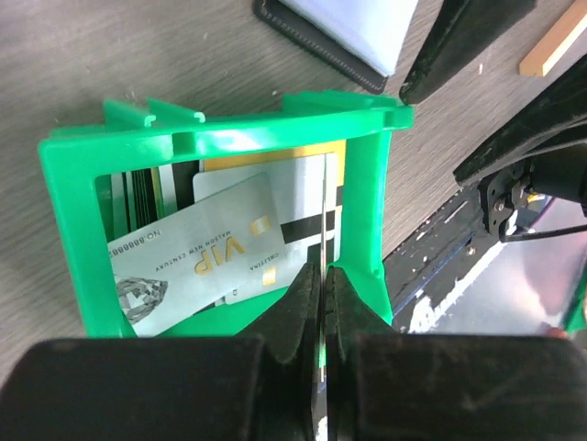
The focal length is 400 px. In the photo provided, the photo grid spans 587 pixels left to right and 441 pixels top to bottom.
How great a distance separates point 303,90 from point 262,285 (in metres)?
0.11

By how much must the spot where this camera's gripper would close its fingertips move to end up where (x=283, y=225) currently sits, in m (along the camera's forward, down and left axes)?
(0.069, -0.016, 0.015)

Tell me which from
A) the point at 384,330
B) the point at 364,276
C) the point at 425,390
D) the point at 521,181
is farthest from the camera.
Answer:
the point at 521,181

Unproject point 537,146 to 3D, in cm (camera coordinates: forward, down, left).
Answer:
(14.9, -2.9, -9.7)

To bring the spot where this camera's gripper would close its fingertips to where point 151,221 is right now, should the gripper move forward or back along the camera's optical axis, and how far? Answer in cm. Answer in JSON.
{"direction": "forward", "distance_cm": 3.4}

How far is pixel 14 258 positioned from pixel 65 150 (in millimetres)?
100

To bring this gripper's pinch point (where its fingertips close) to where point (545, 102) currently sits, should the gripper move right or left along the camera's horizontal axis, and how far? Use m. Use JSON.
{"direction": "right", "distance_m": 0.069}

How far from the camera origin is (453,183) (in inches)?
13.88

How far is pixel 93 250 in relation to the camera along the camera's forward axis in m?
0.11

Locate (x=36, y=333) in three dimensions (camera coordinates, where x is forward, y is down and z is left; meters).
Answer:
(0.188, 0.051, 0.116)

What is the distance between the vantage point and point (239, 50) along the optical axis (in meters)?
0.20

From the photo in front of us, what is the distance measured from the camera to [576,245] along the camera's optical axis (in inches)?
24.80

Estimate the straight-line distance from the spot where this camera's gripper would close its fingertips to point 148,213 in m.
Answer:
0.08

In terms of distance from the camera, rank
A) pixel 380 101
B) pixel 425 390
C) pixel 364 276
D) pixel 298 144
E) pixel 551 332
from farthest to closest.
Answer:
1. pixel 551 332
2. pixel 364 276
3. pixel 380 101
4. pixel 298 144
5. pixel 425 390

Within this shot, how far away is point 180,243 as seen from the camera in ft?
0.61

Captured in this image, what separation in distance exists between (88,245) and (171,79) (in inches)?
4.08

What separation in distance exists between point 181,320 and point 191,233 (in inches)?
1.77

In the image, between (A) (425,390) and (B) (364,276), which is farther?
(B) (364,276)

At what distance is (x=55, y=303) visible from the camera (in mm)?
188

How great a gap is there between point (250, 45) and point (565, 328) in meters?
0.82

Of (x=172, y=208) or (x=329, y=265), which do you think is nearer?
(x=172, y=208)

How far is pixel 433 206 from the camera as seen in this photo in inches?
13.53

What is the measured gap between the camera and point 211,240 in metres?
0.19

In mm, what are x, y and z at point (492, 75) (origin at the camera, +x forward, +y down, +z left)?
(336, -128, -176)

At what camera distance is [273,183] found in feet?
0.68

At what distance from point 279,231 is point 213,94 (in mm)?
77

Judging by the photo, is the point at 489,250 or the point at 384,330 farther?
the point at 489,250
